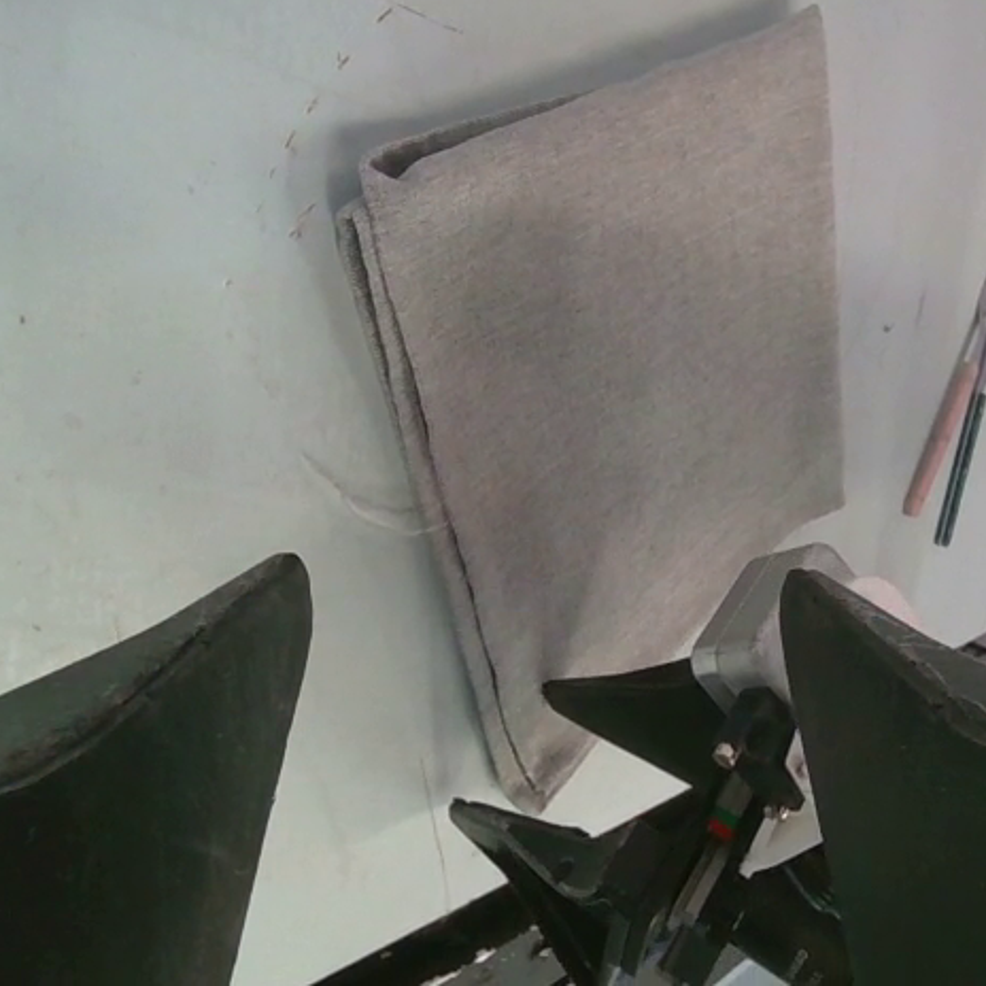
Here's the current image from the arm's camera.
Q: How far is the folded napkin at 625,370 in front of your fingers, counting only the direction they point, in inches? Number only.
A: 7.0
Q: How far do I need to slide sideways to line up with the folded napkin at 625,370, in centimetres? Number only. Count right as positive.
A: +3.0
